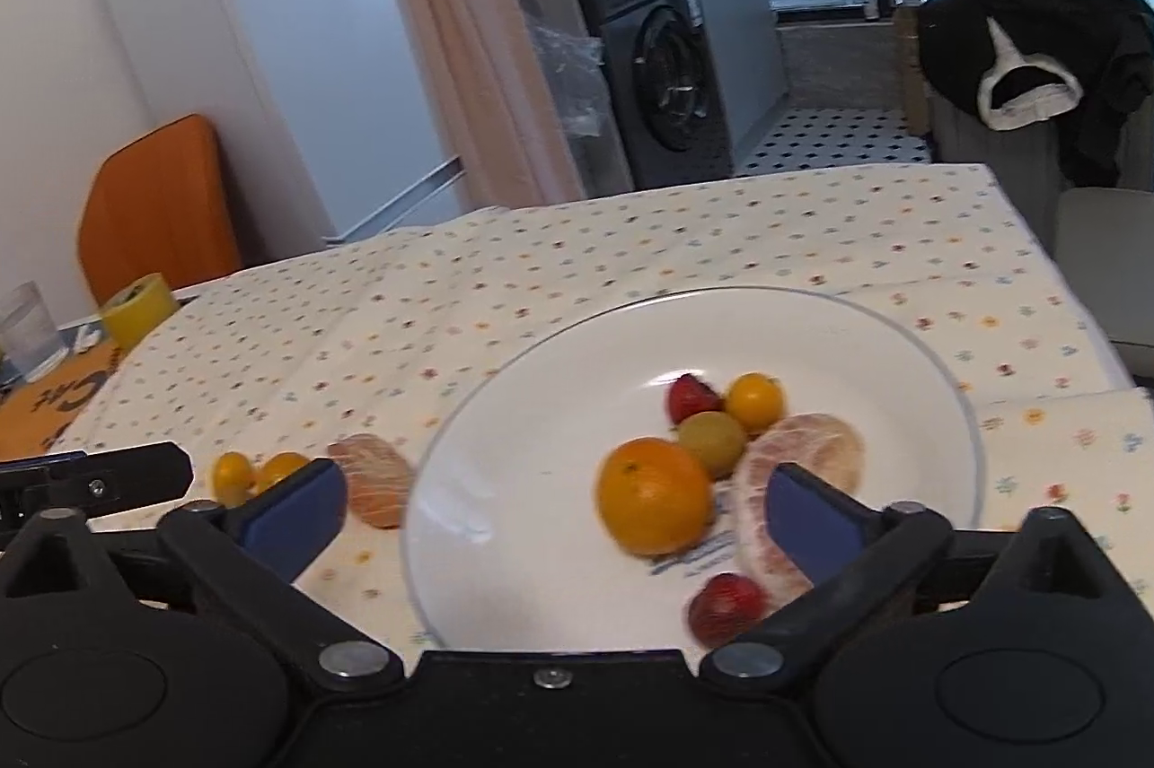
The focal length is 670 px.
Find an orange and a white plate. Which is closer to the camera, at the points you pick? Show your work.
Orange: pixel (656, 493), depth: about 21.6 cm
White plate: pixel (511, 562), depth: about 24.1 cm
Depths: 21.6 < 24.1
Answer: orange
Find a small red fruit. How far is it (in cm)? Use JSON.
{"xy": [730, 602], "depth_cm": 18.0}
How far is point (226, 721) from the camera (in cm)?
4.4
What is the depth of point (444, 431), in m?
0.27
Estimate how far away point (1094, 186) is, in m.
0.82
